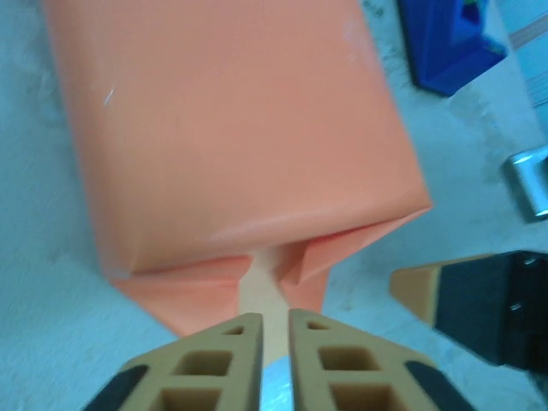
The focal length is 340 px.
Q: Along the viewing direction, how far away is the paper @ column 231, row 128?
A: Around 13 centimetres
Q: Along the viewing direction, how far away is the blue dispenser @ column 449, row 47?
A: Around 31 centimetres
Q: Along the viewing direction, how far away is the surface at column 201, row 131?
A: Around 12 centimetres
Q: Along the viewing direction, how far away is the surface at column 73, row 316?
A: Around 15 centimetres
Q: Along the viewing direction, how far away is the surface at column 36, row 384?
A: Around 14 centimetres
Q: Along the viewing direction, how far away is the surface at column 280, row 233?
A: Around 13 centimetres
